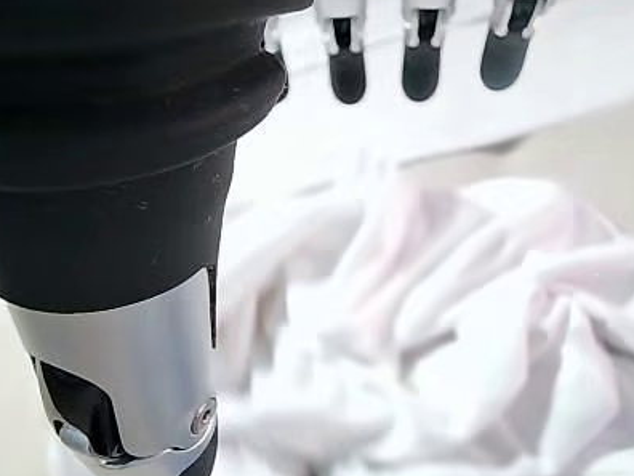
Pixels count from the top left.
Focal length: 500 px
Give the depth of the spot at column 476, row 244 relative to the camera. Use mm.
226
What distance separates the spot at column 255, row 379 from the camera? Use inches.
8.7
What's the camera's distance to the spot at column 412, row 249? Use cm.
23.4
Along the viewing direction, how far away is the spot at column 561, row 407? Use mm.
180
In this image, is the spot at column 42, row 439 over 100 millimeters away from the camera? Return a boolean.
True
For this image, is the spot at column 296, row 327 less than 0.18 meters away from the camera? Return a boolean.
False
